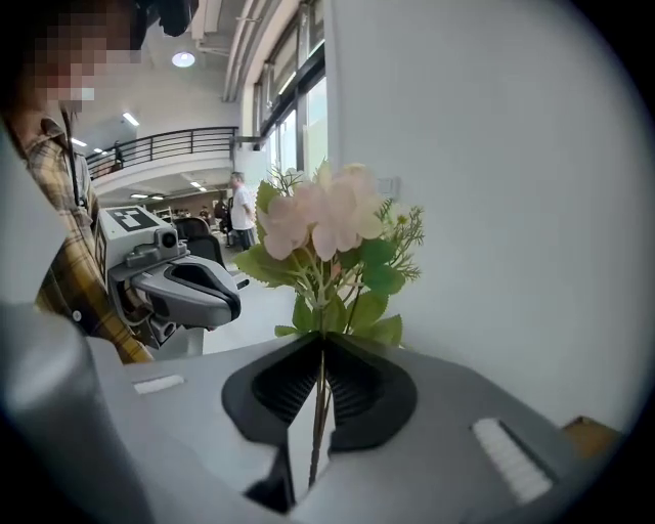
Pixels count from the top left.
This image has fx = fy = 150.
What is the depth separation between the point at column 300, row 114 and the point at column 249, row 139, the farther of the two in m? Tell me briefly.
0.99 m behind.
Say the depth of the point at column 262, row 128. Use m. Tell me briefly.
Approximately 2.30 m.
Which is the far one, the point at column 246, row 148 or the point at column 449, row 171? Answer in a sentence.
It would be the point at column 246, row 148.
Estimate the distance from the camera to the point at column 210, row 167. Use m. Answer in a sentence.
The camera is 3.61 m from the point at column 210, row 167.
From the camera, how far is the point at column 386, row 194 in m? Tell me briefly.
Roughly 0.55 m.
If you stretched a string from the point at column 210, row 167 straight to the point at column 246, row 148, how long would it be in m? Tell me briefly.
About 2.26 m, straight-line.
